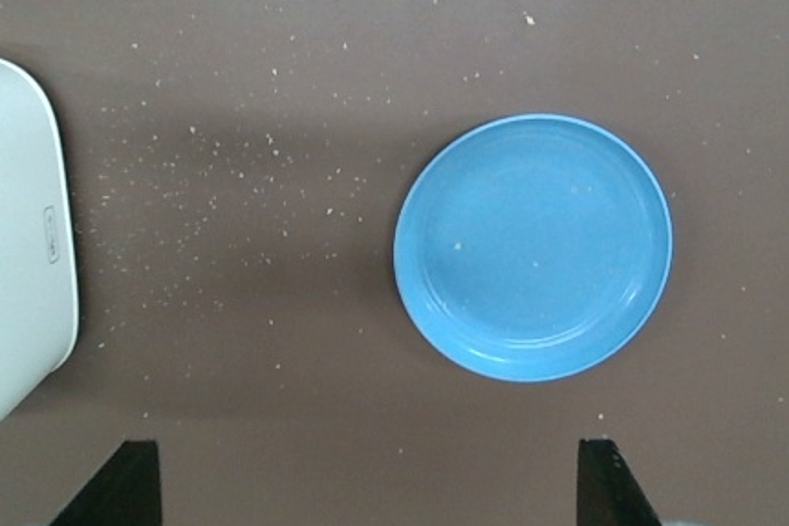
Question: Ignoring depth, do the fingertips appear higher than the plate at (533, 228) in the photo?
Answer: no

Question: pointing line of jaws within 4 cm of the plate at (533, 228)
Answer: no

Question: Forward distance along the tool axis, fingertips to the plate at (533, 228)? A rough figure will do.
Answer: 35 cm

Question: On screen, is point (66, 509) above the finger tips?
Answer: no

